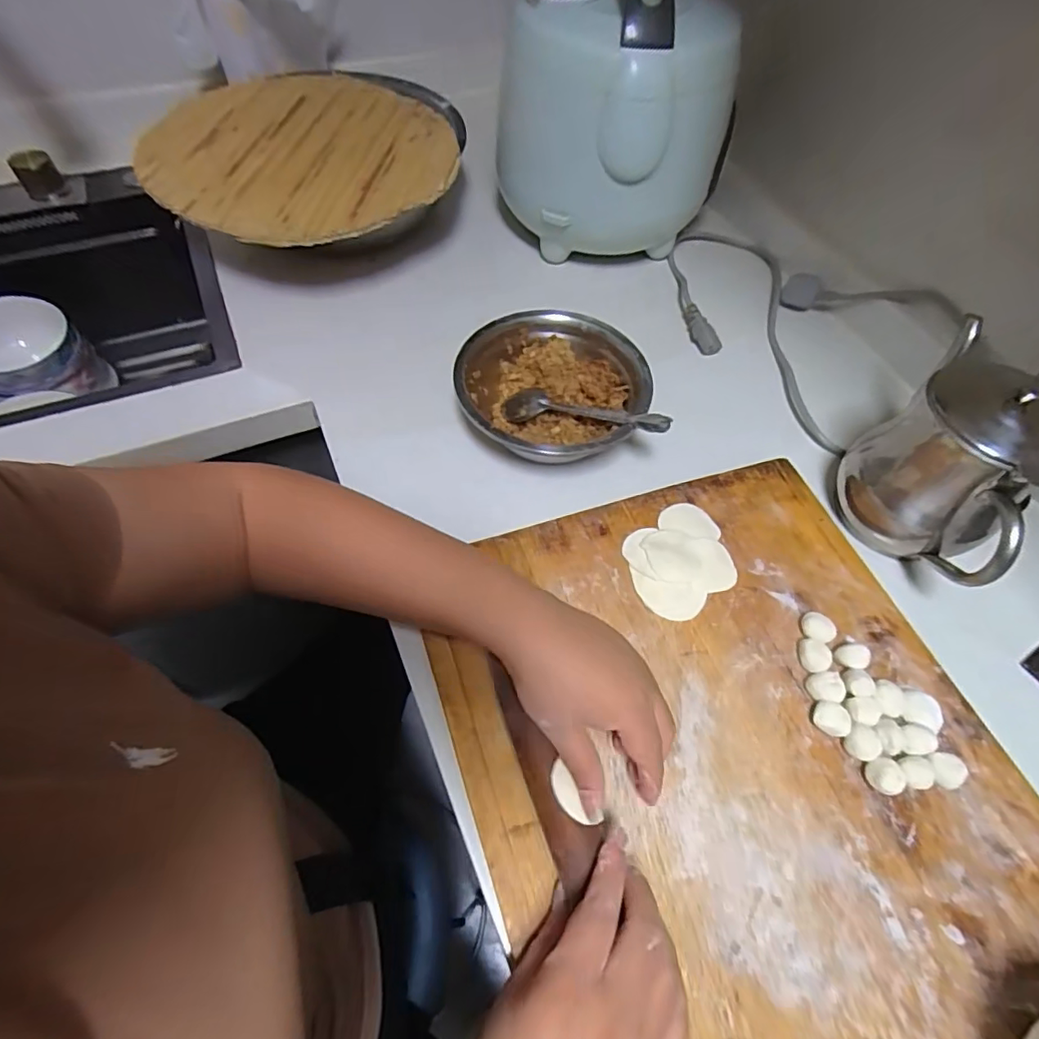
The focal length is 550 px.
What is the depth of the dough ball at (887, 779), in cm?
35.6
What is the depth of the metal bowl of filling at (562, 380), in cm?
50.8
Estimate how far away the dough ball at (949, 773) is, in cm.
35.9
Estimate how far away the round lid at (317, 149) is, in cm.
60.0
